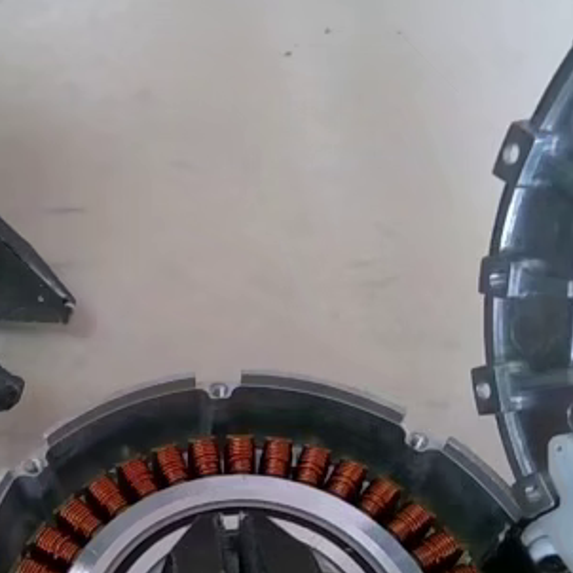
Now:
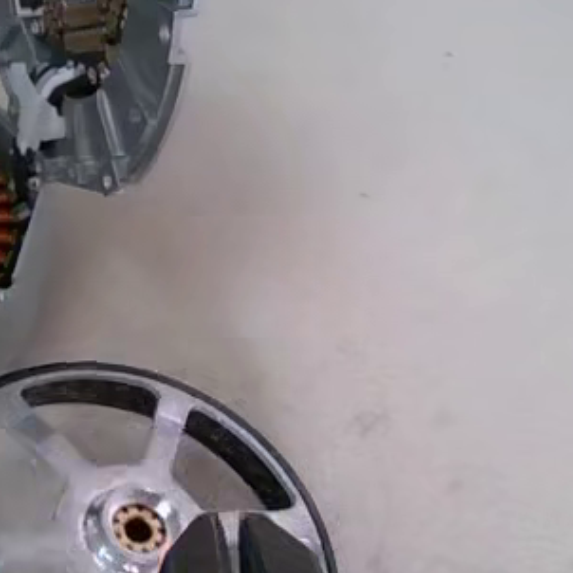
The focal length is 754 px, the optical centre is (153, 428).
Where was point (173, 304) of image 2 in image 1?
out of view
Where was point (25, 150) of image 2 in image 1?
[542, 556]
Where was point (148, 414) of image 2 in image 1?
out of view
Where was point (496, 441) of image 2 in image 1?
out of view
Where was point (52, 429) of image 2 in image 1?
out of view
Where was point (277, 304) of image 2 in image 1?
out of view
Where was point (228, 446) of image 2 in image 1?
out of view
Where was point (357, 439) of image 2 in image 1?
out of view
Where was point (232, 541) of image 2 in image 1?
on the gripper
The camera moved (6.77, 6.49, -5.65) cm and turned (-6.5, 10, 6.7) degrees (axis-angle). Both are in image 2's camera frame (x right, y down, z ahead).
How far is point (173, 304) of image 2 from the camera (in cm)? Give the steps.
Same point in image 1: out of view, so can't triangulate
Estimated depth: about 19.3 cm
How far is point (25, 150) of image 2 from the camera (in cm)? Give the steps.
Same point in image 1: (542, 556)
Lens distortion: small
Without the rotation = (542, 556) rotated by (6.5, -10, -6.7) degrees = (391, 428)
Parallax in x = 391 - 25 = 366 px
Pixels from centre = 391 - 153 = 238 px
Depth = (focal length * move right - pixels from centre * move ahead) / parallax = (754 * 6.77 - 238 * (-5.65)) / 366 = (5104.58 - (-1344.7)) / 366 = 6449.28 / 366 = 17.6 cm
